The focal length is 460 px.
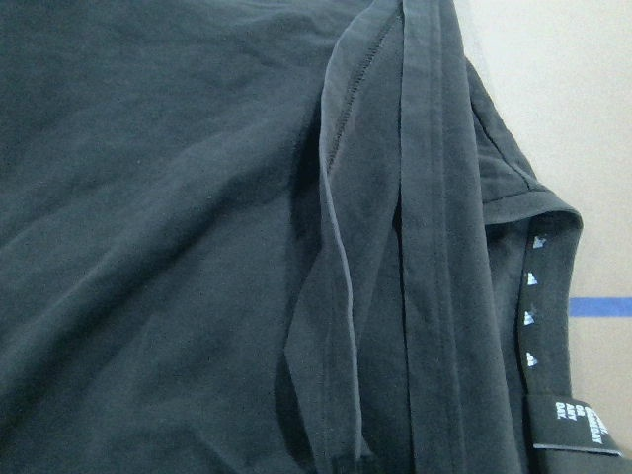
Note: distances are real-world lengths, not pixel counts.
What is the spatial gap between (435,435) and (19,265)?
20.1cm

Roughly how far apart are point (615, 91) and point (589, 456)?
0.22 metres

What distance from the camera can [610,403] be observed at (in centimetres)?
21.3

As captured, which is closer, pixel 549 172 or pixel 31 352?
pixel 31 352

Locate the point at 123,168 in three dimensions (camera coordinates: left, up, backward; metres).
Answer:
(0.099, 0.034, -0.234)

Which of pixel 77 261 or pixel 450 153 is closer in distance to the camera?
pixel 77 261

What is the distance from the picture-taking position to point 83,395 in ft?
0.64

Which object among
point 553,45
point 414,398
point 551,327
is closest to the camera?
point 414,398

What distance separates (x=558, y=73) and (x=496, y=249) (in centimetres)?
13.8

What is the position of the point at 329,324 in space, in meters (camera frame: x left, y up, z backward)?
(-0.005, -0.038, -0.195)

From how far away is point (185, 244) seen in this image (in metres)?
0.22

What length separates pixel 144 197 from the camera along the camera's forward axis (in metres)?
0.23

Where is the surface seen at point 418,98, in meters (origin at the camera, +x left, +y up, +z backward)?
(-0.054, 0.074, -0.246)

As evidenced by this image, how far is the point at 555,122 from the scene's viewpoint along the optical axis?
0.27 m

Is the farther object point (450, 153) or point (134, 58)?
point (134, 58)

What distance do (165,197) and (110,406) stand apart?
3.84 inches

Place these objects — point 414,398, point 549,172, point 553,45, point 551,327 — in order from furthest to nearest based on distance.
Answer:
point 553,45
point 549,172
point 551,327
point 414,398

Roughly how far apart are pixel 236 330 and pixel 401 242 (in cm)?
8.9

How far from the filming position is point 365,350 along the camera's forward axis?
0.665 ft

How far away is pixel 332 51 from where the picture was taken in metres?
0.26

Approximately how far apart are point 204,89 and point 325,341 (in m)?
0.16

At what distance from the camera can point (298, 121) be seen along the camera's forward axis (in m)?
0.25

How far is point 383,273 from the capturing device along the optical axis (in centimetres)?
21.7
